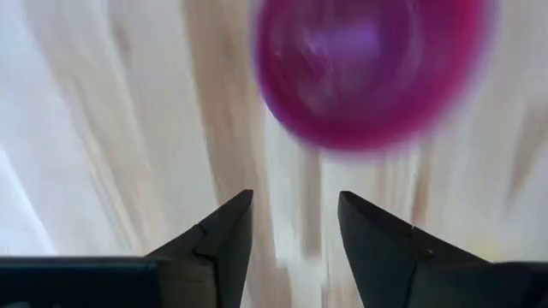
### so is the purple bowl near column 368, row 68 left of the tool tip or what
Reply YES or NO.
NO.

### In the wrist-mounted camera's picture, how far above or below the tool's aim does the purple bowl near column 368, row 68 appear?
4.6 centimeters up.

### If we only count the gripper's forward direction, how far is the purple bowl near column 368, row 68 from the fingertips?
11.9 centimeters.

